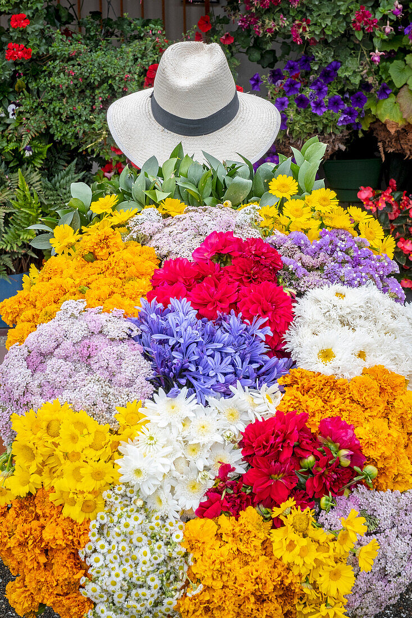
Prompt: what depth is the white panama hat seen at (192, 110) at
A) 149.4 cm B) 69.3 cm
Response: A)

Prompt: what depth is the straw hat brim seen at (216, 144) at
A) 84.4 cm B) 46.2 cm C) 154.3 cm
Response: C)

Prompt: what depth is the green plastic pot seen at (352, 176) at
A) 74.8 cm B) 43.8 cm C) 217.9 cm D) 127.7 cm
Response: C)

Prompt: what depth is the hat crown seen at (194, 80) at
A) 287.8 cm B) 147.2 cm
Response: B)

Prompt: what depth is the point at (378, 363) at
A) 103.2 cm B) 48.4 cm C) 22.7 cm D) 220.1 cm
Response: A)

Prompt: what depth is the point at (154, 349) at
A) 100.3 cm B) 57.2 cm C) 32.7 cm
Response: A)

